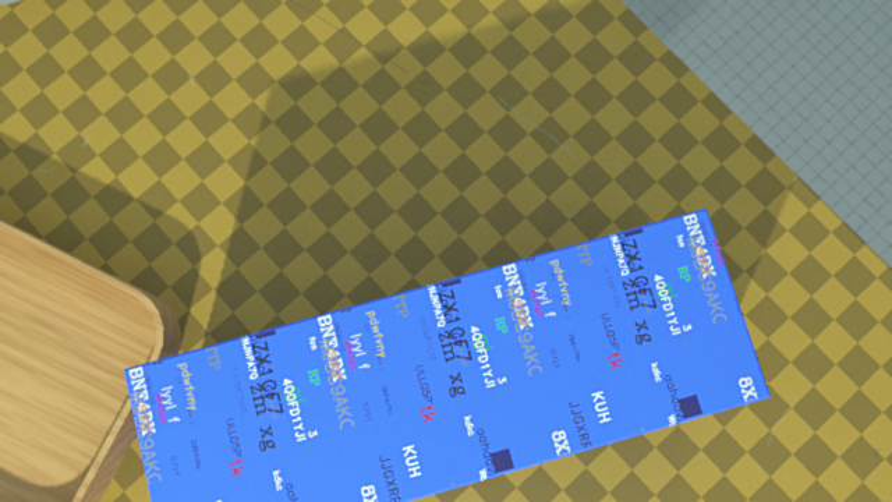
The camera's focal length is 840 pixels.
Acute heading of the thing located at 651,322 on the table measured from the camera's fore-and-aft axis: 75 deg
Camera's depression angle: 80 deg
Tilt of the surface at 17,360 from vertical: 90 deg
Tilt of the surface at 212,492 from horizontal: 0 deg
